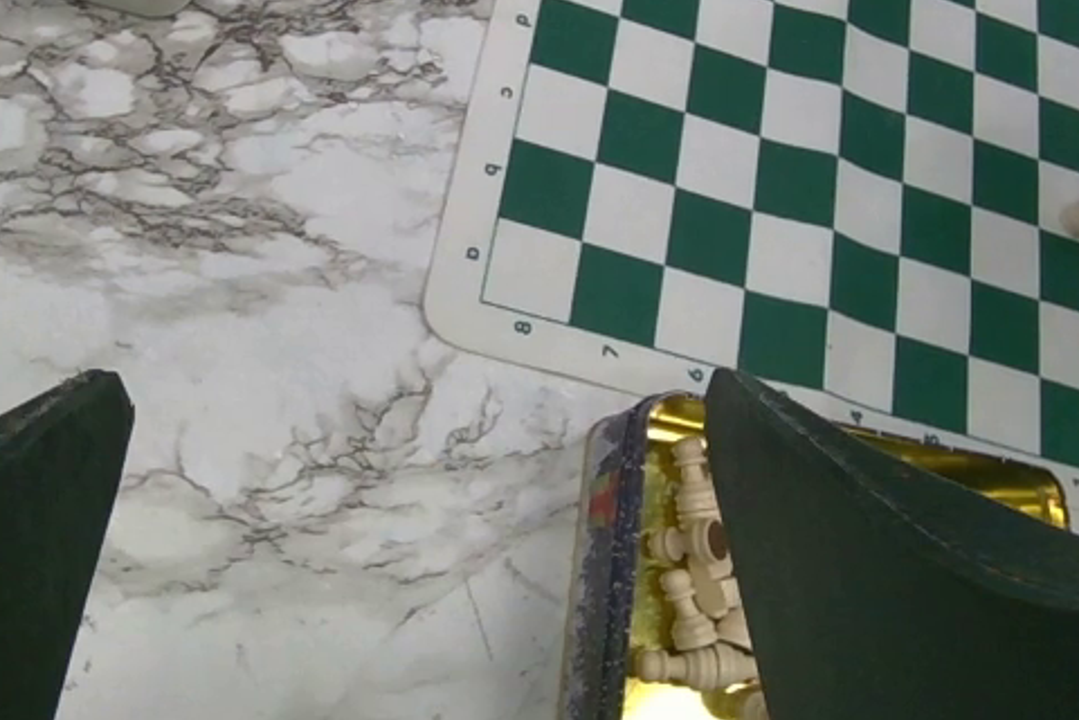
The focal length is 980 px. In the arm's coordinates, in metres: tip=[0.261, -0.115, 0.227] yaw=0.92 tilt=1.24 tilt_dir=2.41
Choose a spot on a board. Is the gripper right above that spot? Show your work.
Board: pixel (799, 88)
Spot straight below the gripper: (297, 529)
Offset right in the image ≈ 0.218 m
Offset up in the image ≈ 0.200 m
Image right, in the arm's axes = (cos(yaw), sin(yaw)) = (cos(0.92), sin(0.92)) = (0.606, 0.796)
Image up, in the arm's axes = (-sin(yaw), cos(yaw)) = (-0.796, 0.606)
Move = offset right × image right + offset up × image up = 0.218 × (0.606, 0.796) + 0.200 × (-0.796, 0.606) = (-0.027, 0.295) m
Target = tip + move = (0.261, -0.115) + (-0.027, 0.295) = (0.234, 0.180) m
Distance to move = √((-0.027)² + 0.295²) = 0.296 m
Lined up (within 0.02 m)? 0.296 ≥ 0.02, so no
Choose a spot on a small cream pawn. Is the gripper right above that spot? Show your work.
Small cream pawn: pixel (693, 633)
Spot straight below the gripper: (297, 529)
Offset right in the image ≈ 0.139 m
Offset up in the image ≈ -0.036 m
Image right, in the arm's axes = (cos(yaw), sin(yaw)) = (cos(0.92), sin(0.92)) = (0.606, 0.796)
Image up, in the arm's axes = (-sin(yaw), cos(yaw)) = (-0.796, 0.606)
Move = offset right × image right + offset up × image up = 0.139 × (0.606, 0.796) + (-0.036) × (-0.796, 0.606) = (0.113, 0.089) m
Target = tip + move = (0.261, -0.115) + (0.113, 0.089) = (0.374, -0.026) m
Distance to move = √(0.113² + 0.089²) = 0.144 m
Lined up (within 0.02 m)? 0.144 ≥ 0.02, so no
